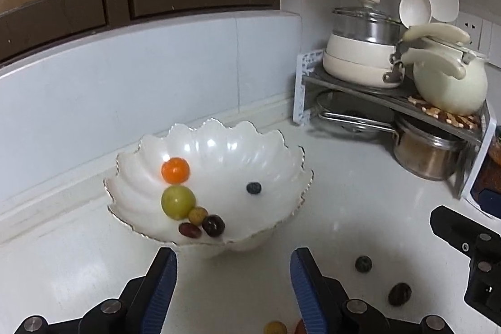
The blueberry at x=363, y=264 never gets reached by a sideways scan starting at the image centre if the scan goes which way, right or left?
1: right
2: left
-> 2
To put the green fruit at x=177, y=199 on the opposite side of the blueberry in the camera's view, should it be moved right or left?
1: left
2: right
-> 2
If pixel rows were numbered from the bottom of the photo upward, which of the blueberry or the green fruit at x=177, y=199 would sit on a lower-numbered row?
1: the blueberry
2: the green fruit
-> 1
